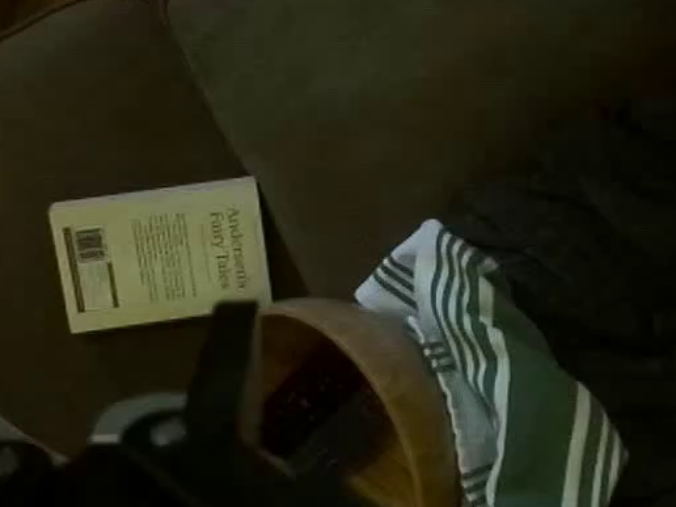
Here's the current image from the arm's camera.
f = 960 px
[request] what sideways direction should the pale book move in to be centred in the image horizontally?
[reply] right
[request] In the picture, would the bowl located at (405, 383) be moved right or left to get to the pale book?
[reply] left
[request] Is the pale book thinner than 30 centimetres across?
[reply] yes
[request] vertically in the picture, does the pale book go down or up to reach the bowl located at (405, 383)?
[reply] down
